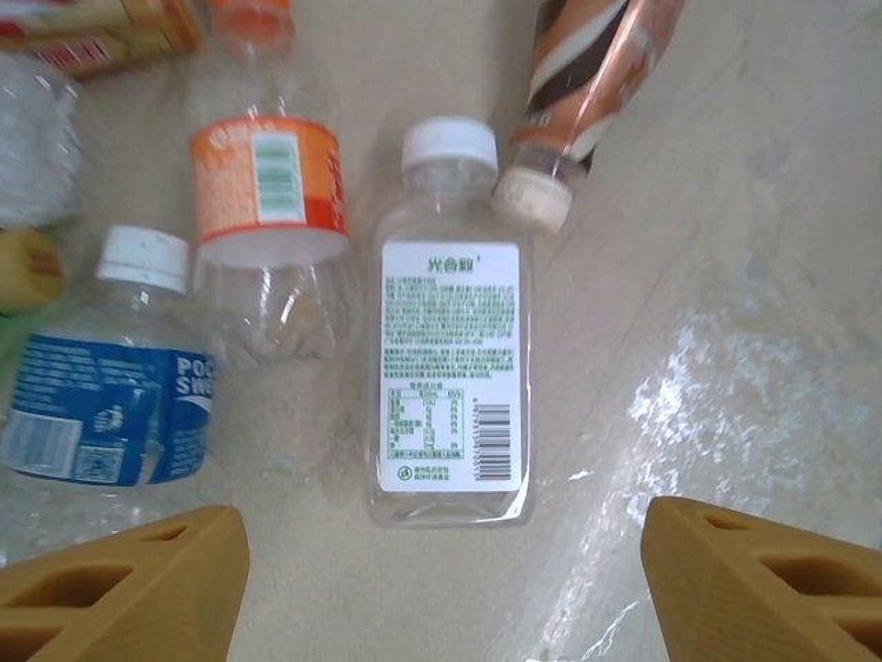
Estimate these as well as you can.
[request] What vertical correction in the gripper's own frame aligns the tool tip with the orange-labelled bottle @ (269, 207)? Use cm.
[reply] 2.8 centimetres up
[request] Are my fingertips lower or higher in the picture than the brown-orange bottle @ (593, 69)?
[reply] lower
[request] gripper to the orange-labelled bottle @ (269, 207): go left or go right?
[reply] left
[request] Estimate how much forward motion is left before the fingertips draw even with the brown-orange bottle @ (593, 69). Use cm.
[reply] about 16.8 centimetres
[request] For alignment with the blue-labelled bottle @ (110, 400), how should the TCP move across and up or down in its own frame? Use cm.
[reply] 10.7 centimetres to the left, then 2.6 centimetres down
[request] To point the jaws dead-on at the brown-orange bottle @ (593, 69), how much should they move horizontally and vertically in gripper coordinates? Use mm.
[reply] 61 millimetres to the right, then 71 millimetres up
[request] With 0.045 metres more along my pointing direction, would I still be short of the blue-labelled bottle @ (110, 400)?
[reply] yes
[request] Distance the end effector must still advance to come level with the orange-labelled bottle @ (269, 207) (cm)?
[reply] about 11.5 centimetres
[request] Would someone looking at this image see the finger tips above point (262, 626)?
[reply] yes
